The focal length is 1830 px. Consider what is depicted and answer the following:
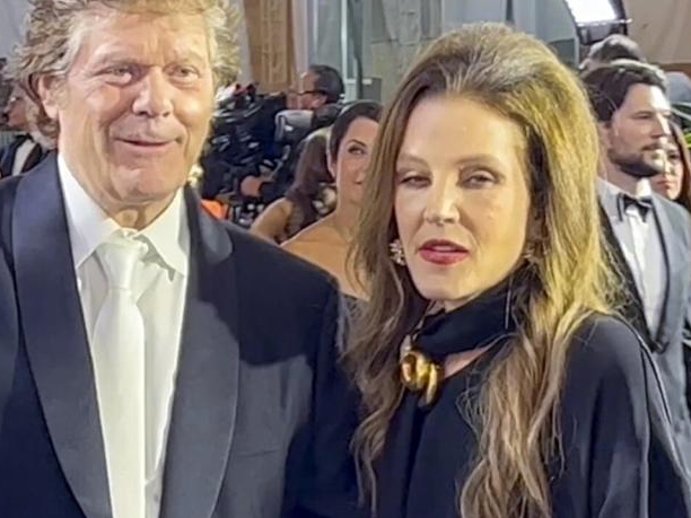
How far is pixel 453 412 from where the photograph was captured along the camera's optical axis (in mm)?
1860

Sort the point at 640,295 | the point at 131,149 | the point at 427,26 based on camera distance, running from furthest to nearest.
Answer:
1. the point at 427,26
2. the point at 640,295
3. the point at 131,149

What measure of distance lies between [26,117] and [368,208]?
38 cm

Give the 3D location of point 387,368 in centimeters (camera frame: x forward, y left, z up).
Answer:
(191, -4, -11)

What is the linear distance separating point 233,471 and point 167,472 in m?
0.07

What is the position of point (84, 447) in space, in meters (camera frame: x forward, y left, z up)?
(1.77, 0.25, -0.18)

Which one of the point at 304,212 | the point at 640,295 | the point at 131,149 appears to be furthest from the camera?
the point at 304,212

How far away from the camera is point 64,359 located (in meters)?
1.80

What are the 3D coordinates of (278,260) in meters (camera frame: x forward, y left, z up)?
(1.96, 0.07, 0.00)

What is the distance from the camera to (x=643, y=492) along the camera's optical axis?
1.78m

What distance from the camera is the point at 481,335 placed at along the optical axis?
187cm

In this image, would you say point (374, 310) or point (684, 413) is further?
point (684, 413)

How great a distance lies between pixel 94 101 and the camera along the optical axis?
1799 millimetres

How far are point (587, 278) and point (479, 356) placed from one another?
0.14 metres

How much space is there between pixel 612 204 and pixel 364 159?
72cm

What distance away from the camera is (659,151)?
4.30 m

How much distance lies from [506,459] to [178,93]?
486 millimetres

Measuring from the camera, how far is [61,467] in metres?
1.76

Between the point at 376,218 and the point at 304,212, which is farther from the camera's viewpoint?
the point at 304,212

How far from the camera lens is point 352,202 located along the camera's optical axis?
167 inches

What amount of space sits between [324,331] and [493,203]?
239 millimetres

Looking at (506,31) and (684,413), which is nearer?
(506,31)

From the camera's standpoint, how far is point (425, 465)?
6.11ft
